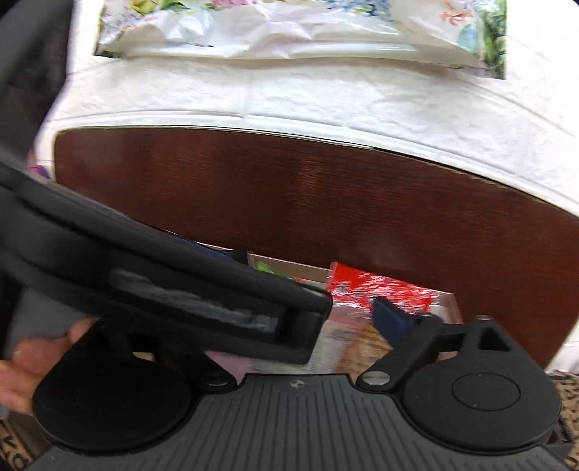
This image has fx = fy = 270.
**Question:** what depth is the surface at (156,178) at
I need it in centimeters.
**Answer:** Close to 27.3 centimeters.

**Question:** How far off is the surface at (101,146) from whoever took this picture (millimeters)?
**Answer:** I'd say 278 millimeters.

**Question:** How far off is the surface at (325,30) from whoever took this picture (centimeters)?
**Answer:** 18.5 centimeters.

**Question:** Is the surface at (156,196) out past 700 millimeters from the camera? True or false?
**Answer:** false

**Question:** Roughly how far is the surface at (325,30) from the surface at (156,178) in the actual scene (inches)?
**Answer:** Looks like 9.1 inches.

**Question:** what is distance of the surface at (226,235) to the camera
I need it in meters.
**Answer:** Estimated at 0.275 meters.

